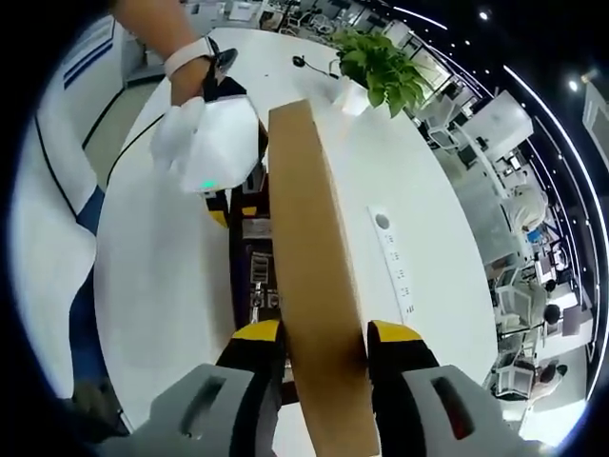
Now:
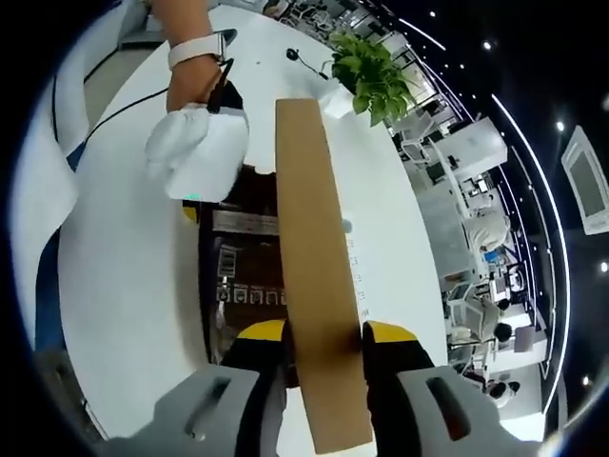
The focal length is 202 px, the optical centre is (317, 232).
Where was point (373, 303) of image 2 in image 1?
[418, 299]
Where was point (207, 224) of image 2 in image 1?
[237, 233]
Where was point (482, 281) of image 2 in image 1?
[528, 263]
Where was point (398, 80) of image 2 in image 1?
[407, 66]
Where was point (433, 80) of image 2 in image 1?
[445, 62]
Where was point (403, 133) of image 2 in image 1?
[428, 121]
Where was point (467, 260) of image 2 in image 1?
[511, 243]
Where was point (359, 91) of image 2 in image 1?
[371, 84]
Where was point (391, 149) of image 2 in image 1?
[418, 138]
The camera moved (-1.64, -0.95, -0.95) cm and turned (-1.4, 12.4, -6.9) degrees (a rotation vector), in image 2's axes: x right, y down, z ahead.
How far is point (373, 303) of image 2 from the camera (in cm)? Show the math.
Same point in image 1: (418, 299)
Lens distortion: too large to triangulate
Estimated depth ≈ 45.9 cm
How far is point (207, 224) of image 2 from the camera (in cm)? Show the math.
Same point in image 1: (237, 233)
Lens distortion: too large to triangulate
Estimated depth ≈ 22.2 cm
